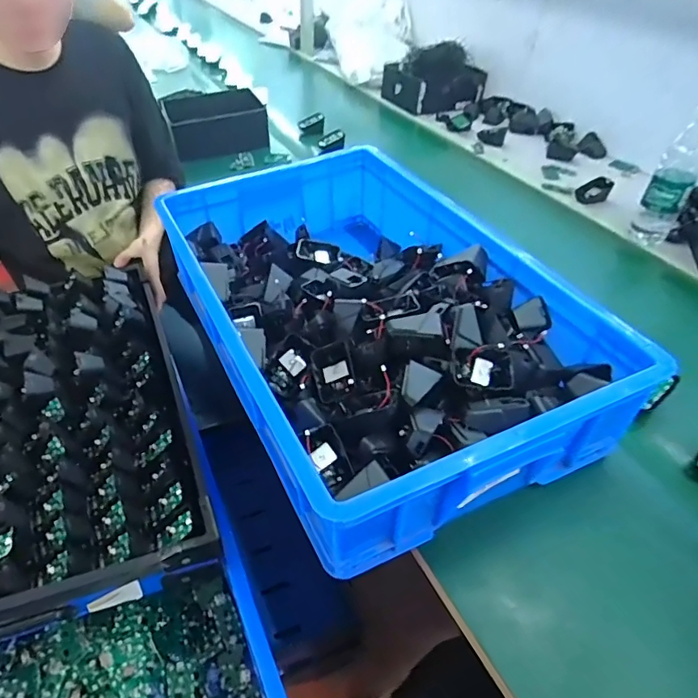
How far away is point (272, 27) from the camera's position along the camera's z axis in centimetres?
251.3

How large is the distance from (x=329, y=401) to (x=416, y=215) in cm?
42.7

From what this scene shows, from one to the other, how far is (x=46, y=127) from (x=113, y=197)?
15.7cm

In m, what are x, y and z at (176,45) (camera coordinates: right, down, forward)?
(-0.653, -1.117, 1.982)

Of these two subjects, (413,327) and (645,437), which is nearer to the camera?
(413,327)

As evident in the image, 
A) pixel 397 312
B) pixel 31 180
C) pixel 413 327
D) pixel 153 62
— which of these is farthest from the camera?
pixel 153 62

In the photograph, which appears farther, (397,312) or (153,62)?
(153,62)

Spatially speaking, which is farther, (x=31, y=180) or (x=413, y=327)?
(x=31, y=180)

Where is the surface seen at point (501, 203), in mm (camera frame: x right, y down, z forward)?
(383, -360, 1379)

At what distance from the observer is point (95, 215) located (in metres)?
0.991

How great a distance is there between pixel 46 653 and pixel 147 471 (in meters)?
0.242

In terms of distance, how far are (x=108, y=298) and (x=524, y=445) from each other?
27.24 inches

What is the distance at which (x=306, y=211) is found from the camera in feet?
3.105

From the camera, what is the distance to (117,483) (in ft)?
1.925

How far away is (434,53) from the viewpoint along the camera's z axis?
1543mm

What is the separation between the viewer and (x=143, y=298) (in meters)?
0.905

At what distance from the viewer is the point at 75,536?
0.549m

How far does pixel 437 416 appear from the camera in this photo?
536 mm

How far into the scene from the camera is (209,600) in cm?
65.9

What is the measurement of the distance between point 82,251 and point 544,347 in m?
0.864

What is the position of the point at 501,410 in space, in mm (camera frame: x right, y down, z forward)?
(150, 65, 517)

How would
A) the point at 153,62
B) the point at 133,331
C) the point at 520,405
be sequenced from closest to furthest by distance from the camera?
1. the point at 520,405
2. the point at 133,331
3. the point at 153,62

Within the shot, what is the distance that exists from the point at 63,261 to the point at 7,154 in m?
0.202
